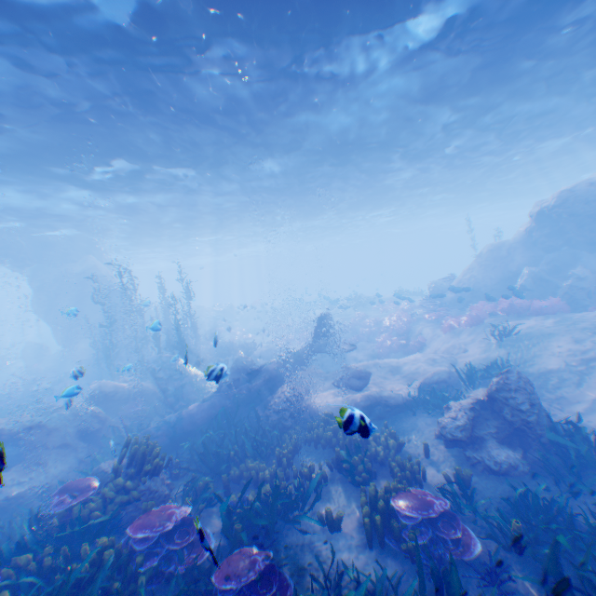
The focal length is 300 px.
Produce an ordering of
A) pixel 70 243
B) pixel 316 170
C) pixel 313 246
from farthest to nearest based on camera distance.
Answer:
1. pixel 313 246
2. pixel 70 243
3. pixel 316 170

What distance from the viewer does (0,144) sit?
1211 centimetres

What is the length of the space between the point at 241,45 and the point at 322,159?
396 inches

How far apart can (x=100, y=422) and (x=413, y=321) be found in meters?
20.7

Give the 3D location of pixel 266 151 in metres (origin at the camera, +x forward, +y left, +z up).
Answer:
(16.12, 1.69, 7.94)

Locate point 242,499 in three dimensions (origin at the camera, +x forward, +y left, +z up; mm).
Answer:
(7527, 1400, -5093)

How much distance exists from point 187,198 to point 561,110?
2346cm

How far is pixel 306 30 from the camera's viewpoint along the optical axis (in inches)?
342

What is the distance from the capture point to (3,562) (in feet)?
19.3

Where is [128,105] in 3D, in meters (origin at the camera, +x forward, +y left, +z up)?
(10.85, 6.19, 7.00)

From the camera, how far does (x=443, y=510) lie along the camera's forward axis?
5.95 m

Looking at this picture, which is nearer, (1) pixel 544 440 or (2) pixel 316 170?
(1) pixel 544 440

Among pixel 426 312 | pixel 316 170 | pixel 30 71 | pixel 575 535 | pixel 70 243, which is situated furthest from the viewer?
pixel 70 243

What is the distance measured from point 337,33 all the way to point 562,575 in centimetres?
1332

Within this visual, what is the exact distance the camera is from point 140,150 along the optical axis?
14.1 metres

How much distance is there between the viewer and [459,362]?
14062mm

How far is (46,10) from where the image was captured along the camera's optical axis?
23.2 feet

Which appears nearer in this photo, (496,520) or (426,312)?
(496,520)

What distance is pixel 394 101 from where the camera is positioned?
516 inches

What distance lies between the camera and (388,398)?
11266 millimetres

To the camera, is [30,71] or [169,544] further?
[30,71]

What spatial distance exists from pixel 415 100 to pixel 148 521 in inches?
674

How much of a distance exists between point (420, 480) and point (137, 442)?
762 cm
